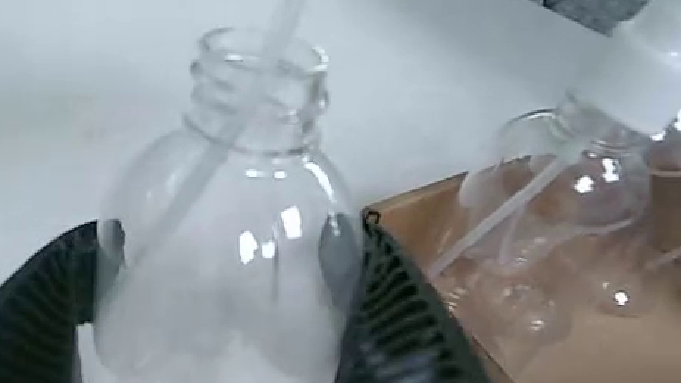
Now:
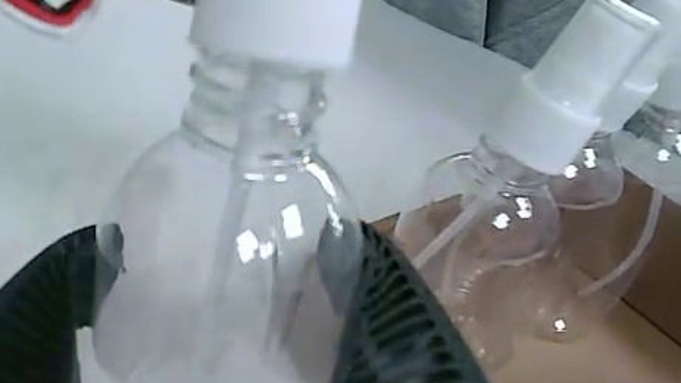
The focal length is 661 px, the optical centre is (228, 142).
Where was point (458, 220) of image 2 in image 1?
[533, 182]
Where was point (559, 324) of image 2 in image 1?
[620, 297]
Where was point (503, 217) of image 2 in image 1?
[586, 180]
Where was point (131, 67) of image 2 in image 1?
[174, 18]
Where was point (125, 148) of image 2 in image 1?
[167, 100]
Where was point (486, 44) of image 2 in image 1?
[545, 4]
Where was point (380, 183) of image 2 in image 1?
[432, 145]
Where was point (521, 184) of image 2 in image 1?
[610, 145]
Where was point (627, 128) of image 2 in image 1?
out of view
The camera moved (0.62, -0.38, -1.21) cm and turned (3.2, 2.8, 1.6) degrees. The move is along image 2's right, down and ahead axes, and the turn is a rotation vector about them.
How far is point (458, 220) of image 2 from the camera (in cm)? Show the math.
Match in image 1: (533, 182)
Lens distortion: small
Without the rotation = (533, 182) rotated by (-3.2, -2.8, -1.6) degrees = (497, 210)
Disparity in x = 497 - 458 = 39 px
Pixels from centre = 497 - 228 = 269 px
Depth = (focal length * move right - pixels from centre * move ahead) / disparity = (661 * 0.62 - 269 * (-1.21)) / 39 = (409.82 - (-325.49)) / 39 = 735.31 / 39 = 18.9 cm
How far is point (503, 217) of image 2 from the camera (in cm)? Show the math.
Match in image 1: (586, 180)
Lens distortion: small
Without the rotation = (586, 180) rotated by (-3.2, -2.8, -1.6) degrees = (548, 206)
Disparity in x = 548 - 503 = 45 px
Pixels from centre = 548 - 228 = 320 px
Depth = (focal length * move right - pixels from centre * move ahead) / disparity = (661 * 0.62 - 320 * (-1.21)) / 45 = (409.82 - (-387.2)) / 45 = 797.02 / 45 = 17.7 cm
